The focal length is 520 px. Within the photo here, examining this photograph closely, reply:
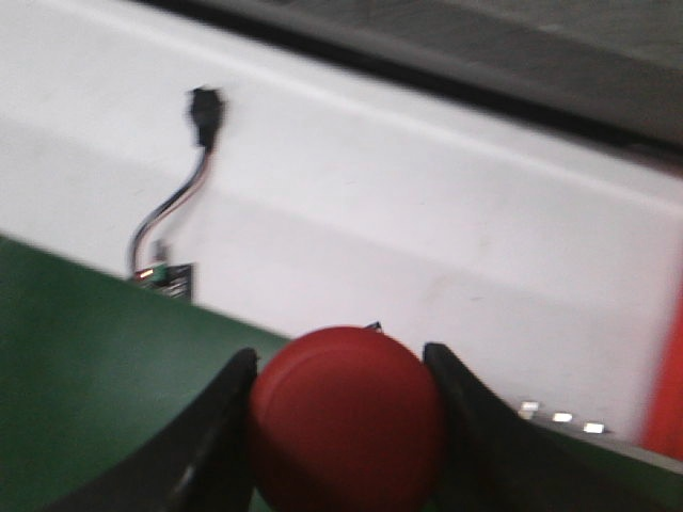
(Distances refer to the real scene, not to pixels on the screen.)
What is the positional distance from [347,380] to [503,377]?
22.8 cm

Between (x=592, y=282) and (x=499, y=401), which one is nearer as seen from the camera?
(x=499, y=401)

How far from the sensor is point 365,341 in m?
0.095

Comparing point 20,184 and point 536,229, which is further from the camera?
point 20,184

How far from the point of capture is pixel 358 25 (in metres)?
0.297

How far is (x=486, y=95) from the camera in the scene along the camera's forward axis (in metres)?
0.342

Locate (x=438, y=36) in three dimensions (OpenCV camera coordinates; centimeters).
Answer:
(5.3, -10.9, 27.8)

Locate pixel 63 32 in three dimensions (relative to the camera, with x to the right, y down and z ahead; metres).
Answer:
(-0.199, -0.153, 0.385)

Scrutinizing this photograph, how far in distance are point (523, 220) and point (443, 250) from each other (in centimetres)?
5.2

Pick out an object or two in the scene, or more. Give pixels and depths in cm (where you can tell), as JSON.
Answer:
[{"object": "red strip", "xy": [670, 383], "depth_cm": 26.0}, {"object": "thin cable", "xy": [204, 107]}]

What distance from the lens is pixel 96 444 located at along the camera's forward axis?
9.33 inches

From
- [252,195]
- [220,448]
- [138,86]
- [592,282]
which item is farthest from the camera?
[138,86]

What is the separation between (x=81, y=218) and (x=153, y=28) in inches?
5.77

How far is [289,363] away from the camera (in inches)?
3.66

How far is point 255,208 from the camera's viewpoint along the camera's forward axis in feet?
1.097

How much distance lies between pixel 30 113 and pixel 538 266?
13.84 inches

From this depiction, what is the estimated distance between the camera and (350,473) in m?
0.086

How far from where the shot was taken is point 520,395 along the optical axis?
0.290 m
